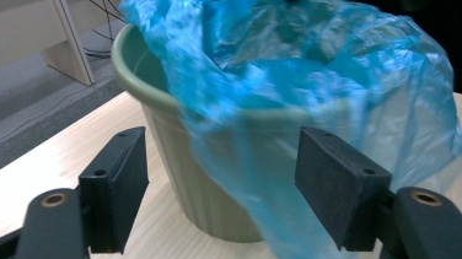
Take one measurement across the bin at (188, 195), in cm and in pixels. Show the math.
Actual span ≈ 23.0 cm
Edges: (114, 41), (232, 241)
Span in the image = √((232 − 114)² + (241 − 41)²) = 232 px
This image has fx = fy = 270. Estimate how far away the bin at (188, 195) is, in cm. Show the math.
Distance = focal length × actual span / span in the image = 270 × 23.0 / 232 = 26.8 cm
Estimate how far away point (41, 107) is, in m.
1.559
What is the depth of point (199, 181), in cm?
22.8
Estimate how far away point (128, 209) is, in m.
0.082
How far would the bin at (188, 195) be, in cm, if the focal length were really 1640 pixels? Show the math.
Distance = focal length × actual span / span in the image = 1640 × 23.0 / 232 = 162.6 cm
